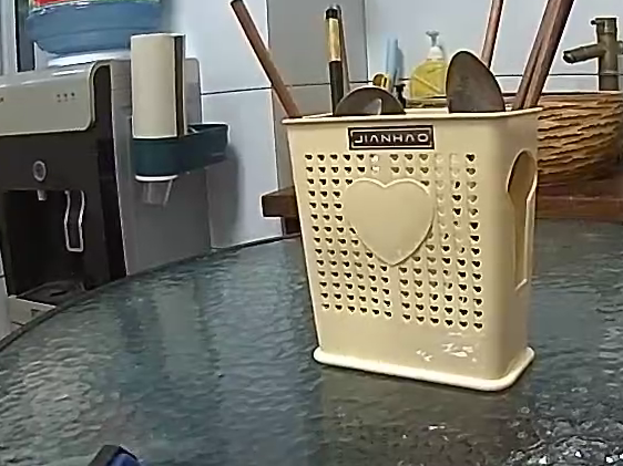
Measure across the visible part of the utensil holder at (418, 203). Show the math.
Physical size: about 15.8 cm
Opposite edges: (411, 112), (413, 378)
Size in pixels = sqrt((413 - 411)^2 + (378 - 112)^2) = 266 px
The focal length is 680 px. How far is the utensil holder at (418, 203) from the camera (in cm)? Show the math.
Distance = focal length * physical size / size in pixels = 680 * 15.8 / 266 = 40.4 cm
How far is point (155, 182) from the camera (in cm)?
105.7
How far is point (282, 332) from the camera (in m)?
0.50
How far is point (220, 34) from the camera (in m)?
1.19
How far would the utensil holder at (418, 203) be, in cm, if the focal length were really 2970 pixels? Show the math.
Distance = focal length * physical size / size in pixels = 2970 * 15.8 / 266 = 176.4 cm
